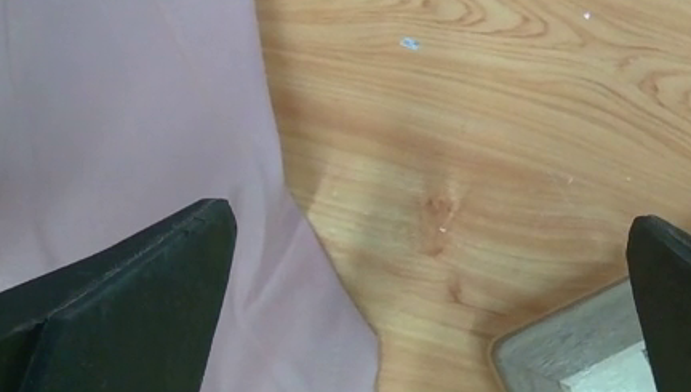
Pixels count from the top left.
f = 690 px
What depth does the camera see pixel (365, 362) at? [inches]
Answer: 10.8 inches
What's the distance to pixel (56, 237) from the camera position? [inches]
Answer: 9.1 inches
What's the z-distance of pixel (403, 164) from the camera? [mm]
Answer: 297 millimetres
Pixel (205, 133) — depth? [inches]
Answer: 10.1 inches
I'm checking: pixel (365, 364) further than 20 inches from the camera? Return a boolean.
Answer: False
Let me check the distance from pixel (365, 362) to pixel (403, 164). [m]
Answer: 0.083 metres
